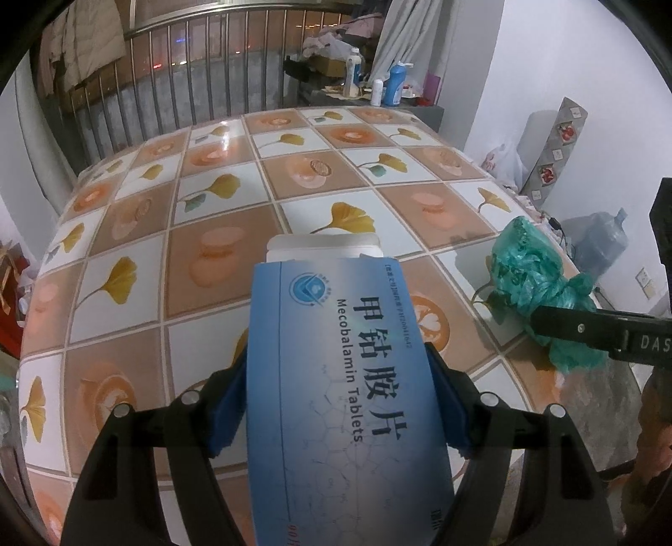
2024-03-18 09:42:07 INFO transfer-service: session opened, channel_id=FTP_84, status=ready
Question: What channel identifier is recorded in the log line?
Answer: FTP_84

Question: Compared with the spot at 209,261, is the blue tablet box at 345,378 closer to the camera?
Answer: Yes.

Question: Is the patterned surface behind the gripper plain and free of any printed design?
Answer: No, it is not.

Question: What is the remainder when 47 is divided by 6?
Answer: The remainder is 5.

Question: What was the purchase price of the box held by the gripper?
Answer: The photo cannot show its price.

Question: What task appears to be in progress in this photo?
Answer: Gripping and moving a medicine box

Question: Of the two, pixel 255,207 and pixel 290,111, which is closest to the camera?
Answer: pixel 255,207

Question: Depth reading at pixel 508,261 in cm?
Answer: 13.7

